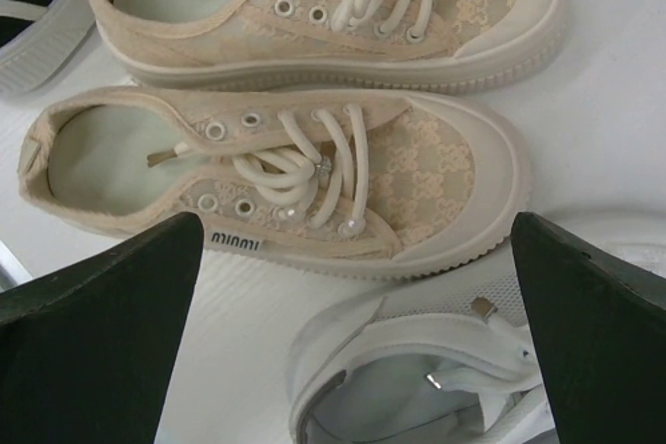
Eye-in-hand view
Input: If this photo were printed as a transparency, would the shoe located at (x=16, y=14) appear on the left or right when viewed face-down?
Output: right
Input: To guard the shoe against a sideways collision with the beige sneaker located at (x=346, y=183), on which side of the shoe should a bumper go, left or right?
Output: right
